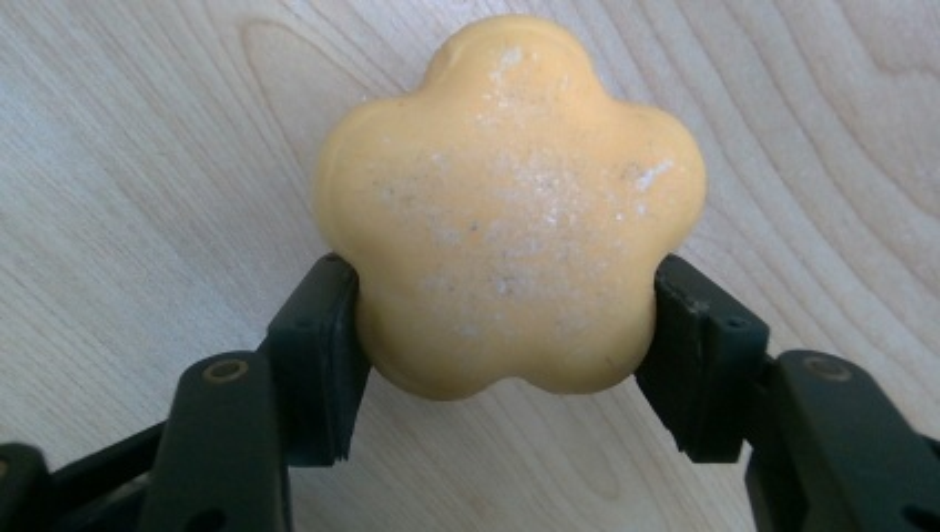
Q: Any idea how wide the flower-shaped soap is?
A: 6 centimetres
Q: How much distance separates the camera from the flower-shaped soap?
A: 7 centimetres
